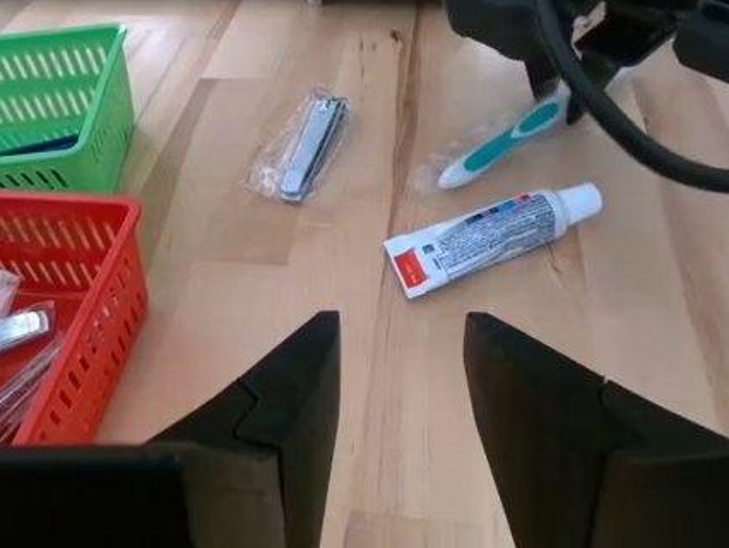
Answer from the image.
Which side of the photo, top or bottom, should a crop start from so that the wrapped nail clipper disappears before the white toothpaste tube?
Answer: top
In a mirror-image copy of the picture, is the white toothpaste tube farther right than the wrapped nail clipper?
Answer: no
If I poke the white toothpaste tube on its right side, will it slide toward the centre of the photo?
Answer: yes
